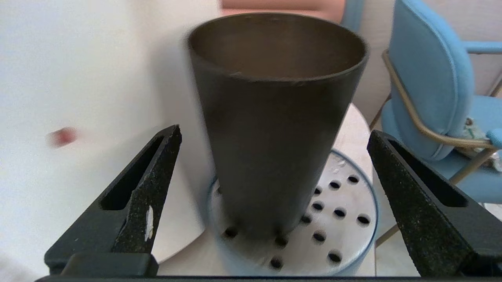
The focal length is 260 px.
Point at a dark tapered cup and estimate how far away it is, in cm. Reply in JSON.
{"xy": [279, 62], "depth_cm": 14.2}
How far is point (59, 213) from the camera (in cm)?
12.9
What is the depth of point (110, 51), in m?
0.098
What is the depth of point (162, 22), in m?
0.115
